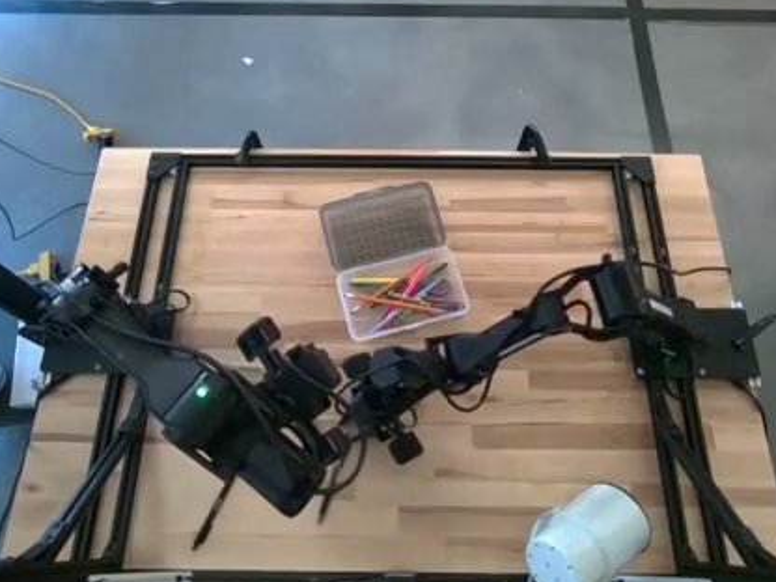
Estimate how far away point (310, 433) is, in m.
0.667
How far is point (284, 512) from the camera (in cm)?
54.9
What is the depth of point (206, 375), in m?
0.530
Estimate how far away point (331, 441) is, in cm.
65.3
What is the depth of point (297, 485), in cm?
54.4
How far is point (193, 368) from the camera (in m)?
0.537
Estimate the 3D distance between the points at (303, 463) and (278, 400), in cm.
9.2
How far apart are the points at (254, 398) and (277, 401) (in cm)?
7.9
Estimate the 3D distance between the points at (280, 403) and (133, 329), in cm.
16.7
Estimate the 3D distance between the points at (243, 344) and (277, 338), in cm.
4.5
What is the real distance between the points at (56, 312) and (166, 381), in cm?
15.3
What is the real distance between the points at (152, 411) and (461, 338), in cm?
47.2
